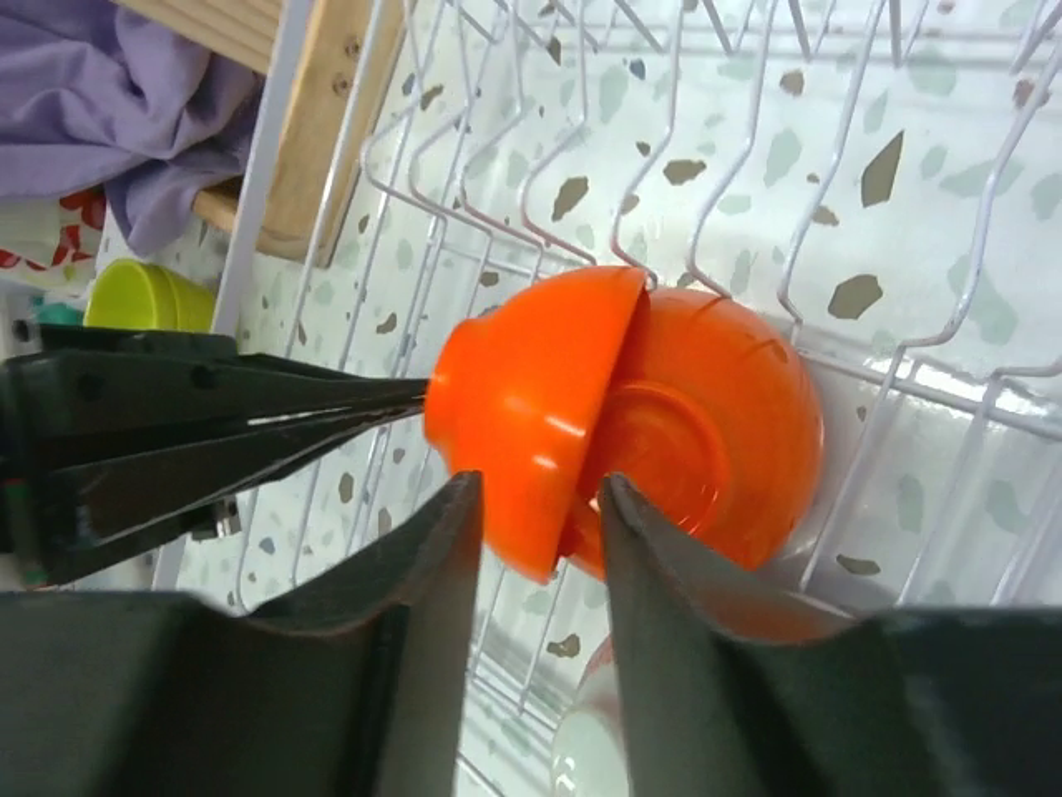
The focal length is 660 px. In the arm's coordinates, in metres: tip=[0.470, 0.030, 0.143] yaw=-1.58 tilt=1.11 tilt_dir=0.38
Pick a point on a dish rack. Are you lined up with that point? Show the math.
Dish rack: pixel (835, 165)
Going straight down, the gripper lands at: (746, 482)
Offset right in the image ~ 0.040 m
Offset up in the image ~ 0.116 m
Image right, in the arm's axes = (cos(yaw), sin(yaw)) = (cos(-1.58), sin(-1.58)) = (-0.009, -1.000)
Image up, in the arm's axes = (-sin(yaw), cos(yaw)) = (1.000, -0.009)
Move = offset right * image right + offset up * image up = 0.040 * (-0.009, -1.000) + 0.116 * (1.000, -0.009) = (0.116, -0.041) m
Target = tip + move = (0.470, 0.030) + (0.116, -0.041) = (0.586, -0.011) m
Distance to move = sqrt(0.116**2 + (-0.041)**2) = 0.123 m
Lined up (within 0.02 m)? 0.123 >= 0.02, so no
